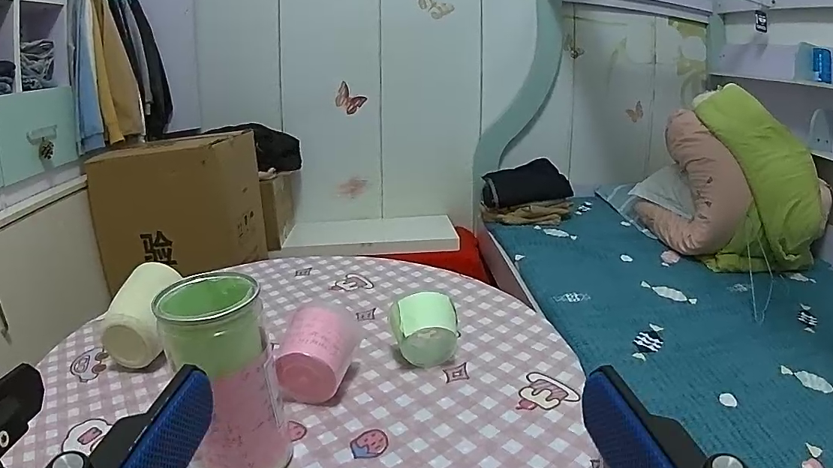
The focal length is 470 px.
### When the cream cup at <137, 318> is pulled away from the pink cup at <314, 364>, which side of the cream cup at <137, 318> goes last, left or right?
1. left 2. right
2

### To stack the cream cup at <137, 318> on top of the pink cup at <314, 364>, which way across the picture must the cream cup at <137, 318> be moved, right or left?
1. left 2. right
2

